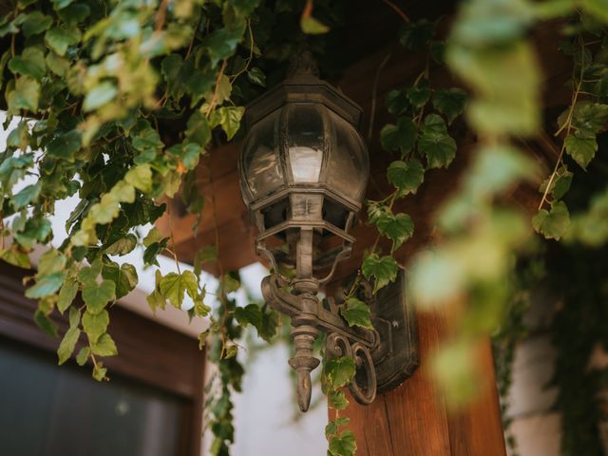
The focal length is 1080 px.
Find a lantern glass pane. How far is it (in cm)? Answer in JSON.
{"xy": [262, 158], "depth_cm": 137.4}
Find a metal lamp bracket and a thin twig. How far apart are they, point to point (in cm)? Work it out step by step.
Metal lamp bracket: pixel (342, 339), depth ≈ 140.0 cm
Thin twig: pixel (376, 93), depth ≈ 162.1 cm
Gap across the image ≈ 35.2 cm
Depth gap = 162.1 - 140.0 = 22.1 cm
Total distance = √(gap across the image² + depth gap²) = √(35.2² + 22.1²) = 41.6 cm
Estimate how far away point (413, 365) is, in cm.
147.1
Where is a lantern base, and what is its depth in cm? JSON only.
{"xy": [394, 335], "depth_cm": 149.6}
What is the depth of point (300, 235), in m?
1.334
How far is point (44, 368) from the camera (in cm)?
192.4
